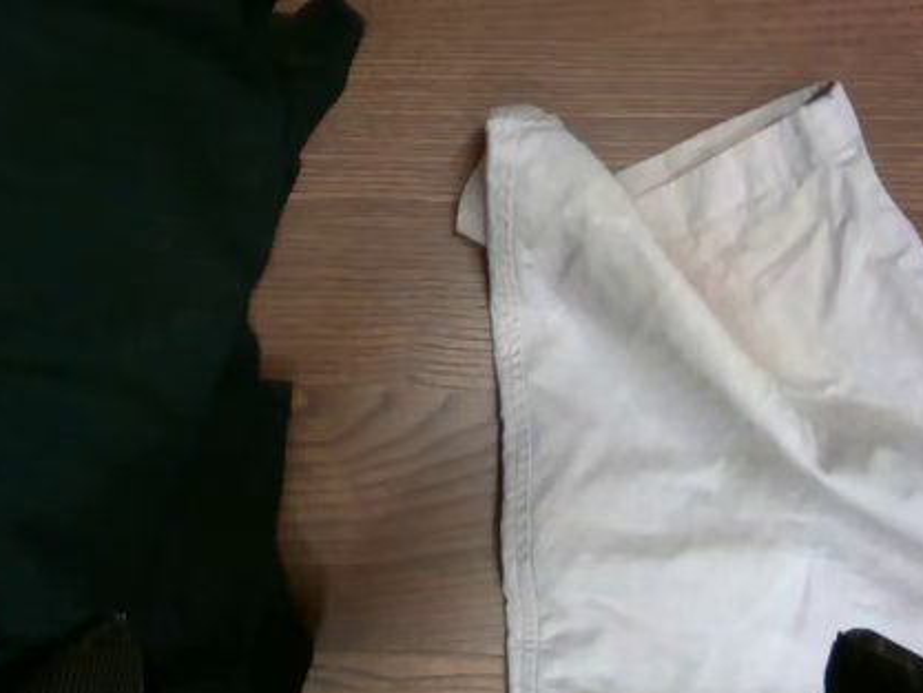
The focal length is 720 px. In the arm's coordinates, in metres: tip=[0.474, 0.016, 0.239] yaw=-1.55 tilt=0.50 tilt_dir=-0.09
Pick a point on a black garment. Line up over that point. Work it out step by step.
Black garment: pixel (38, 147)
Spot straight below the gripper: (451, 492)
Gap right in the picture ≈ -0.179 m
Gap up in the picture ≈ 0.147 m
Picture right, in the arm's axes = (cos(yaw), sin(yaw)) = (cos(-1.55), sin(-1.55)) = (0.021, -1.000)
Picture up, in the arm's axes = (-sin(yaw), cos(yaw)) = (1.000, 0.021)
Move = gap right · picture right + gap up · picture up = -0.179 · (0.021, -1.000) + 0.147 · (1.000, 0.021) = (0.143, 0.182) m
New position = tip + move = (0.474, 0.016) + (0.143, 0.182) = (0.617, 0.198) m
Length of the move = √(0.143² + 0.182²) = 0.231 m
Already lined up (within 0.02 m)? 0.231 ≥ 0.02, so no
